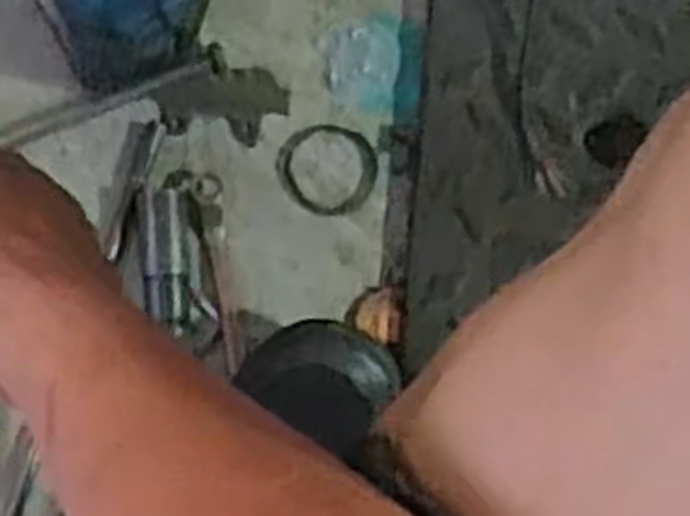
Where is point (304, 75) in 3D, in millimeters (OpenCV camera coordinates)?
(-23, -103, 720)

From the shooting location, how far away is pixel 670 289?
27.9 cm

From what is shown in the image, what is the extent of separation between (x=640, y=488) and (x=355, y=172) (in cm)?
45.4

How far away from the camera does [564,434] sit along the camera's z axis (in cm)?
29.1

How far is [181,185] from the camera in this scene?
2.277 ft

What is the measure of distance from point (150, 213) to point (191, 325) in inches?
2.53

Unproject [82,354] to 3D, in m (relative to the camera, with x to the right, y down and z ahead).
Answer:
(-0.075, 0.028, 0.360)

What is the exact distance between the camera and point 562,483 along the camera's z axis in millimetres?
290

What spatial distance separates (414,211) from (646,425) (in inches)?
17.56

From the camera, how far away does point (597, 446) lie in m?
0.28

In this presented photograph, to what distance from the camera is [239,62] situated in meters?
0.71

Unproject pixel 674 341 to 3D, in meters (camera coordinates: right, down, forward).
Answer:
(0.067, 0.017, 0.275)

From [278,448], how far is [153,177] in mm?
396

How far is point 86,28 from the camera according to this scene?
609 millimetres

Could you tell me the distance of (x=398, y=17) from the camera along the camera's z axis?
2.413 feet

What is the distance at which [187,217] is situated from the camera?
2.251 feet

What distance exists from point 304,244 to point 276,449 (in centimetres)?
39.8
